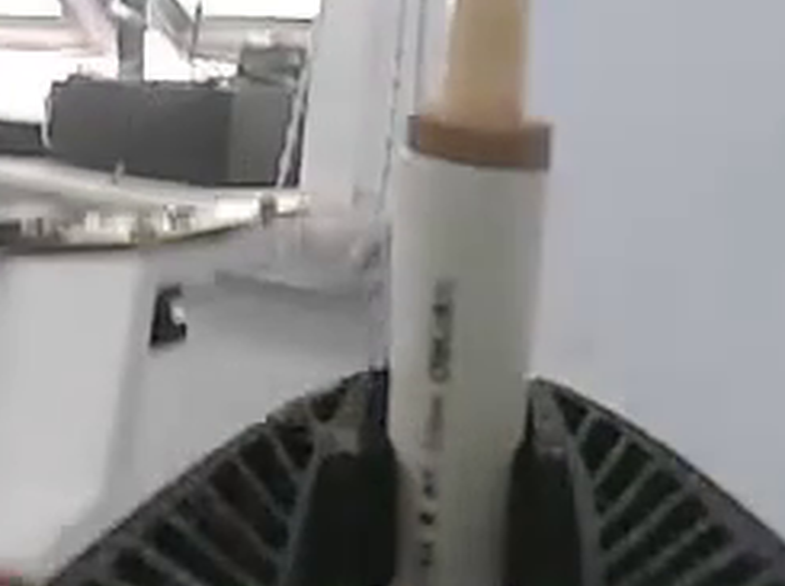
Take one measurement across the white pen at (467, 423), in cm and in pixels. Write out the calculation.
Real span ≈ 1.1 cm
Edge pixels: (388, 418), (522, 428)
Apparent span = sqrt((522 - 388)^2 + (428 - 418)^2) = 134 px
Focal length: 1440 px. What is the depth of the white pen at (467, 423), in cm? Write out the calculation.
Distance = focal length * real span / apparent span = 1440 * 1.1 / 134 = 11.8 cm
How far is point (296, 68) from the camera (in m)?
0.71
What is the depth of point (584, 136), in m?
0.56
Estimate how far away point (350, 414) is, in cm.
11.9
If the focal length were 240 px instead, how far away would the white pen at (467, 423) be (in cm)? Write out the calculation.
Distance = focal length * real span / apparent span = 240 * 1.1 / 134 = 2.0 cm
